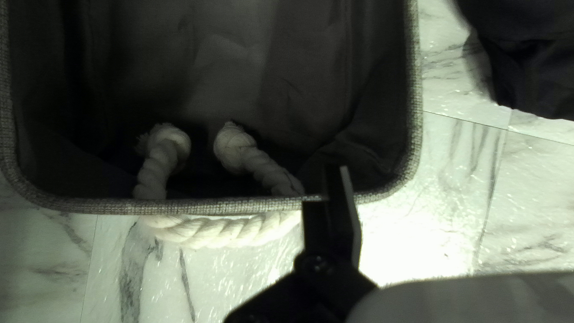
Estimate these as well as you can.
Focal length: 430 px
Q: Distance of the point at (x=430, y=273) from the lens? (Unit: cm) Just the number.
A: 36.0
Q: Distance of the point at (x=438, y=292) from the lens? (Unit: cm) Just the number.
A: 7.3
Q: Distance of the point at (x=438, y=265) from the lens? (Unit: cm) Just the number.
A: 36.1
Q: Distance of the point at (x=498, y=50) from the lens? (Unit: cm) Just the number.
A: 33.6
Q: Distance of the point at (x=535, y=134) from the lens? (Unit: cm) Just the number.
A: 37.0
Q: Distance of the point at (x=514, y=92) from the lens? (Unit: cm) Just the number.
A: 34.0
